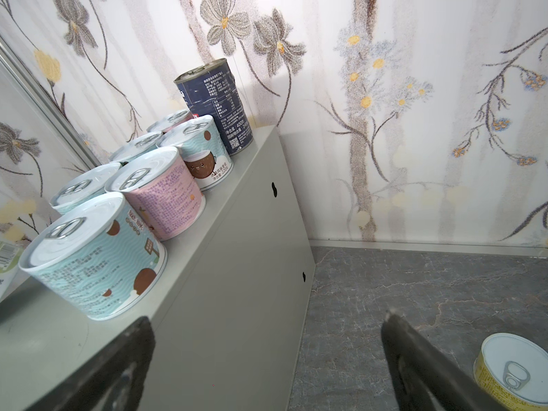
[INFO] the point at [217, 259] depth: 0.235 metres.
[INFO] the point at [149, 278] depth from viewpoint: 0.187 metres.
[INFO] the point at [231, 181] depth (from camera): 0.281 metres.
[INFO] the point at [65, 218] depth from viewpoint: 0.191 metres.
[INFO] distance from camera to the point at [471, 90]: 0.375 metres.
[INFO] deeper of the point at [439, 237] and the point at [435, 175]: The point at [439, 237].
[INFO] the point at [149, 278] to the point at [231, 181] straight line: 0.135 metres.
